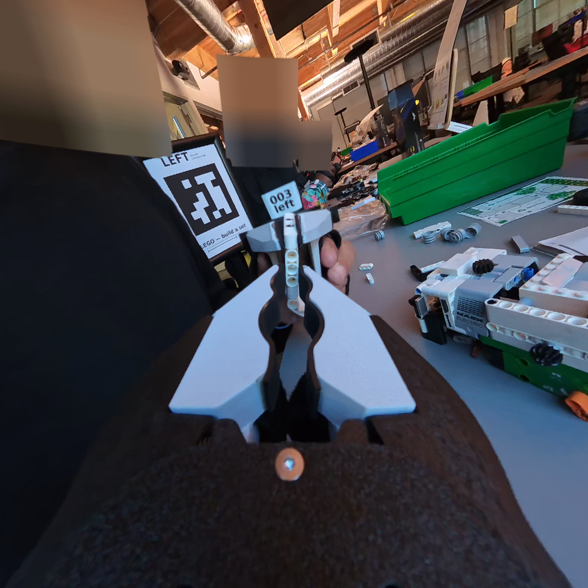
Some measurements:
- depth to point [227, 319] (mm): 94
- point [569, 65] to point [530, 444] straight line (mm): 3684
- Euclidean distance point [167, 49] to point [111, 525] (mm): 4770
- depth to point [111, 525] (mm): 42
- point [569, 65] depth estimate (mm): 2161
